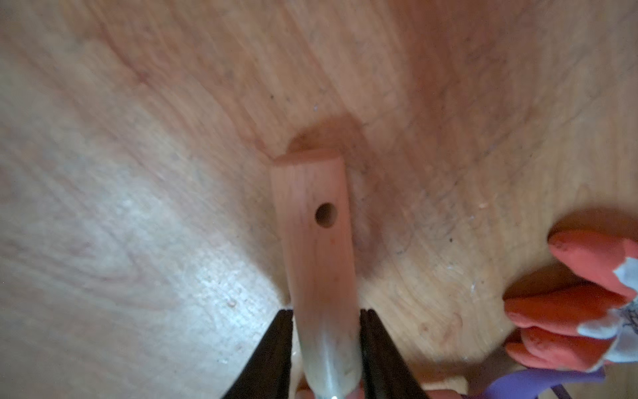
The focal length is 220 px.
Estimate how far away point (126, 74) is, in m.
0.064
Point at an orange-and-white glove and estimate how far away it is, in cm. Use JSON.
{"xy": [577, 323], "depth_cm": 11.4}
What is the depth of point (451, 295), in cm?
12.3
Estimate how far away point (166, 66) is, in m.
0.065
